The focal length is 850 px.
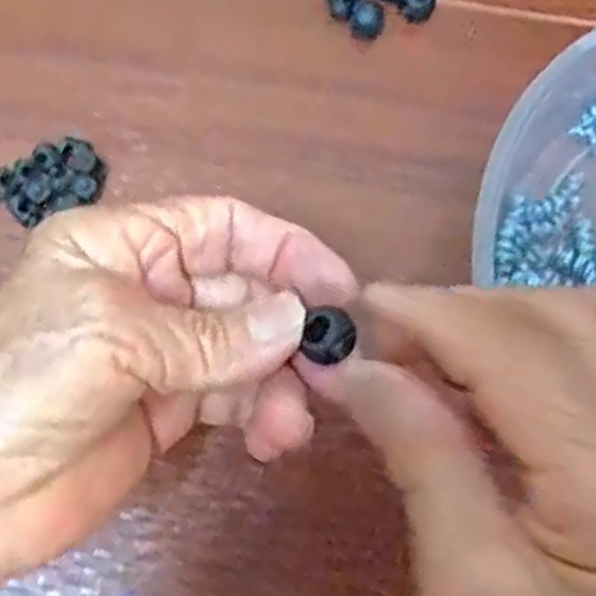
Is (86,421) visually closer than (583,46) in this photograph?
Yes

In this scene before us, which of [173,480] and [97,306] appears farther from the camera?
[173,480]

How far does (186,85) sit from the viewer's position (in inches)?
13.53

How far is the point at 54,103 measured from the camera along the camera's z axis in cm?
33.5

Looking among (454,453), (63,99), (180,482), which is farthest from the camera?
(63,99)

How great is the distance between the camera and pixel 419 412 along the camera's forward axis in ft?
0.657

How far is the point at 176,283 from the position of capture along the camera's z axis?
0.236 m

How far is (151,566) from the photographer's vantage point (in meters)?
0.297

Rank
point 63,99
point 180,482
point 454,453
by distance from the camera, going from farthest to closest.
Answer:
point 63,99
point 180,482
point 454,453

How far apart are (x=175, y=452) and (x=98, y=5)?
0.607ft

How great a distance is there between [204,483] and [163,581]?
0.035m

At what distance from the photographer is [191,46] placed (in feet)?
1.139

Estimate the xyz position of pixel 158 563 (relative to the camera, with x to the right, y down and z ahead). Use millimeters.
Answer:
(-48, 91, 297)

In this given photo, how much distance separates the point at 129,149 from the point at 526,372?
207 millimetres

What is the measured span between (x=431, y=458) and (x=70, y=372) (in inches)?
3.33

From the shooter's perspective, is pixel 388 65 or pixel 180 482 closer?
pixel 180 482

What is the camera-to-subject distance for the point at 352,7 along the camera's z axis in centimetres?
34.2

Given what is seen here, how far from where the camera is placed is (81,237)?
8.57 inches

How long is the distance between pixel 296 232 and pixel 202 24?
0.152 m

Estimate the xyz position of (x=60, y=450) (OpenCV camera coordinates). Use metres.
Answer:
(-0.055, 0.035, 0.198)

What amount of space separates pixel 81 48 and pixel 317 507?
0.203 meters

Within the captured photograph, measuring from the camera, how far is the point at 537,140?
328mm

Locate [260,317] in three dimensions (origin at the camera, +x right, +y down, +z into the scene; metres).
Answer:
(-0.010, 0.005, 0.225)
